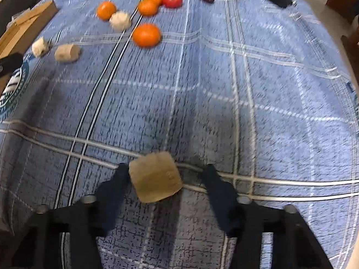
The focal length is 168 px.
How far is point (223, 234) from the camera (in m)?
0.10
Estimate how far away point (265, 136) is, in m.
0.13
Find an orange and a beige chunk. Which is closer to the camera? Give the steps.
Orange: pixel (146, 35), depth ≈ 17.1 cm
Beige chunk: pixel (155, 176), depth ≈ 10.0 cm
Comparison: 10.0 < 17.1
Closer to the camera: beige chunk
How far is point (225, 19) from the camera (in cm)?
20.5
